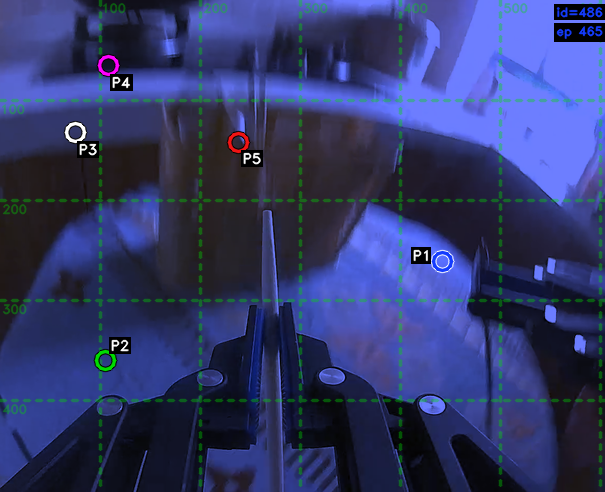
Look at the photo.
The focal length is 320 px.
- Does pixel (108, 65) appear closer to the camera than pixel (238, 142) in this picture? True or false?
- false
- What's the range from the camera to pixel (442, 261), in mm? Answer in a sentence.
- I'd estimate 425 mm.
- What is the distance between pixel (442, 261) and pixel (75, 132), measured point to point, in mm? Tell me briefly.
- Around 483 mm, point to point.
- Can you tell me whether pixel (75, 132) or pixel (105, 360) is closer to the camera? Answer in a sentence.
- It's pixel (105, 360).
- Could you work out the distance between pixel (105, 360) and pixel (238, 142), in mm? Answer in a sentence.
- That's roughly 181 mm.
